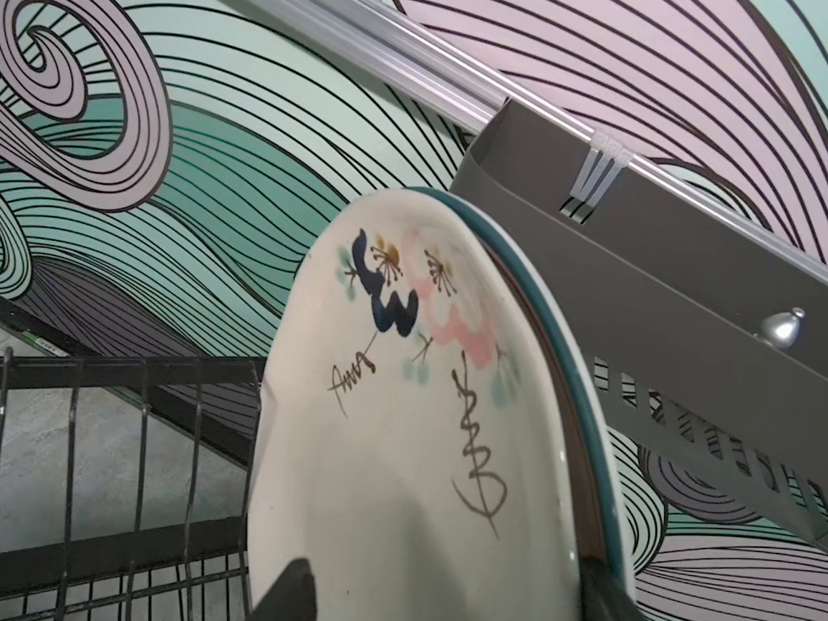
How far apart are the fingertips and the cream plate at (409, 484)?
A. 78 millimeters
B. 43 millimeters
B. 43 millimeters

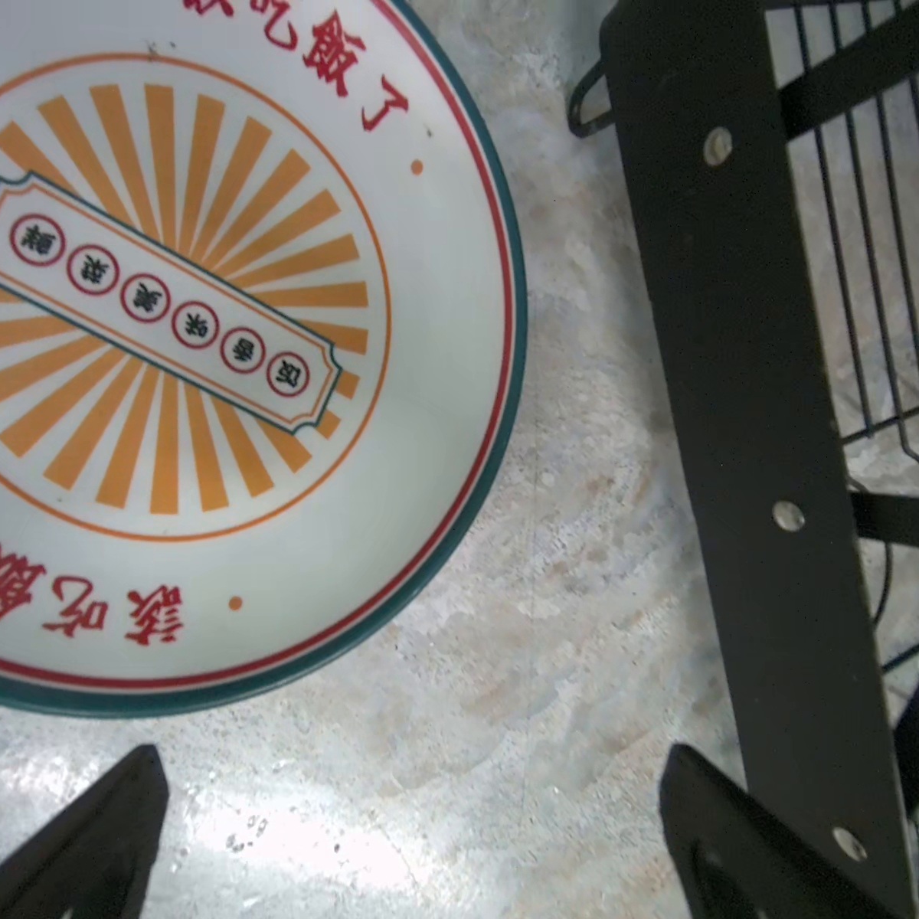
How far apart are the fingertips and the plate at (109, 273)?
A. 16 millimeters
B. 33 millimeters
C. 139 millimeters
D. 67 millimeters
C. 139 millimeters

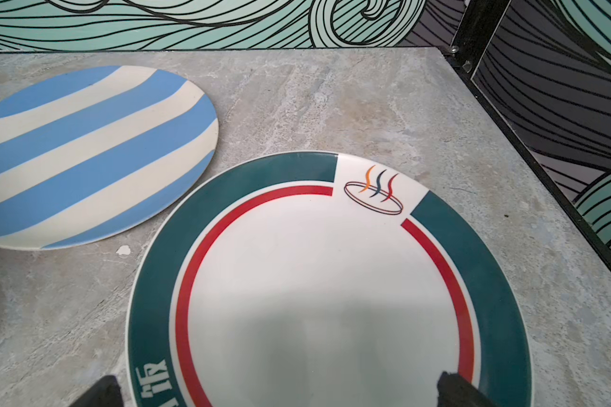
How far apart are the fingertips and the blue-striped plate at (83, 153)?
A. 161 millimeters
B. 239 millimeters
B. 239 millimeters

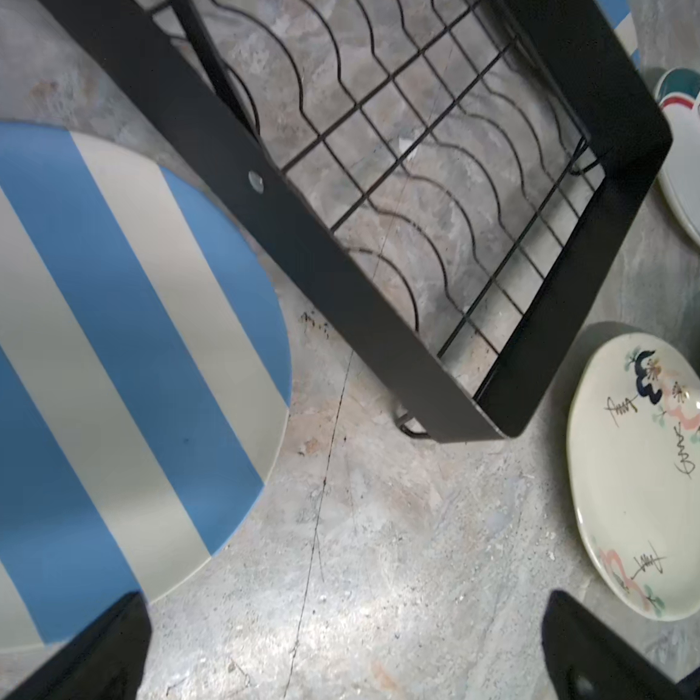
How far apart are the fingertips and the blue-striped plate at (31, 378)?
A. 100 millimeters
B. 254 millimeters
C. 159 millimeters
C. 159 millimeters

